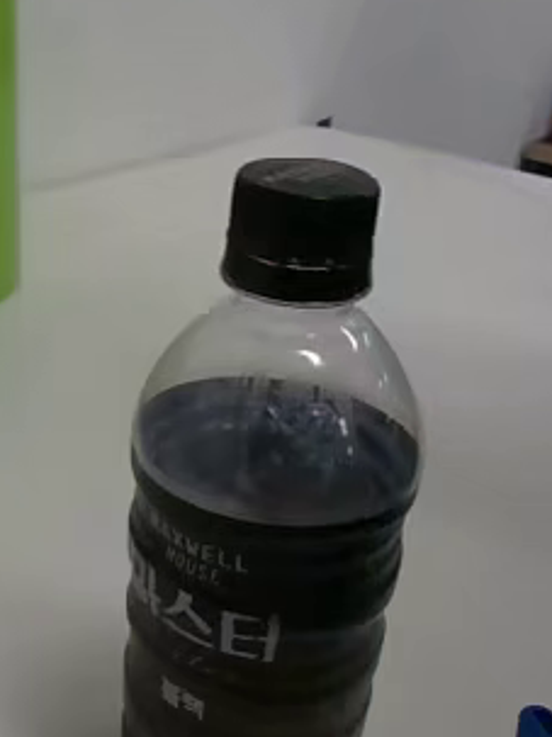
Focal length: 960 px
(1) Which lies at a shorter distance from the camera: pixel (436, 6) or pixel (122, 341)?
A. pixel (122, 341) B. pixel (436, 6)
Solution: A.
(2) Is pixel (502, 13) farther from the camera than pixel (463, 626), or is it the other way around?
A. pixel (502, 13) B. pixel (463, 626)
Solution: A.
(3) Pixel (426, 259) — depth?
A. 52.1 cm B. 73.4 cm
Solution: B.
